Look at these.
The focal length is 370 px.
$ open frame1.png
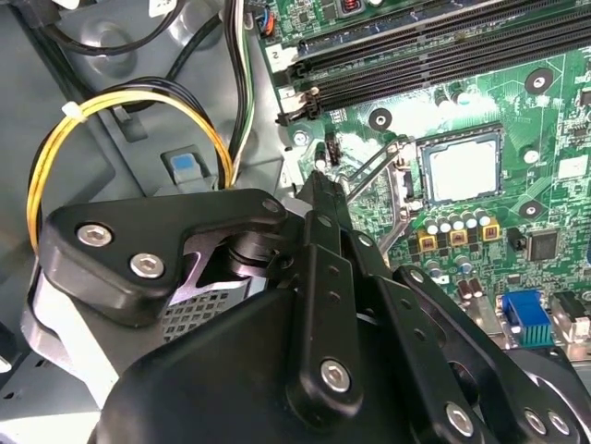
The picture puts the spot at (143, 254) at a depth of 7.6 cm.
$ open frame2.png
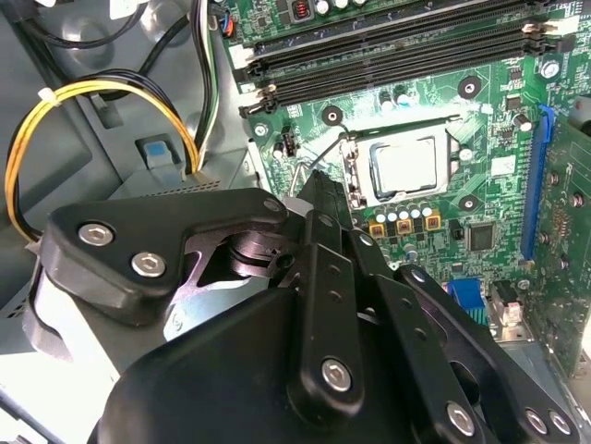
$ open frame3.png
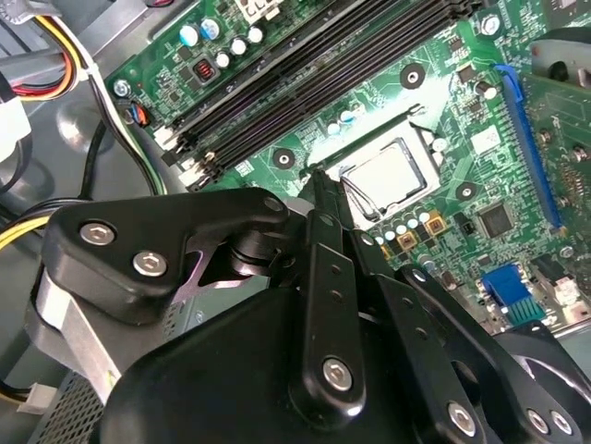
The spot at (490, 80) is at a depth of 17.8 cm.
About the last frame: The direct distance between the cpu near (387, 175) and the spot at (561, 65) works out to 8.6 cm.
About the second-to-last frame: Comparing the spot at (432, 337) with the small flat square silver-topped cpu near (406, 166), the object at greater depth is the small flat square silver-topped cpu near (406, 166).
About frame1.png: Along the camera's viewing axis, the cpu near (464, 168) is 19.6 cm out.
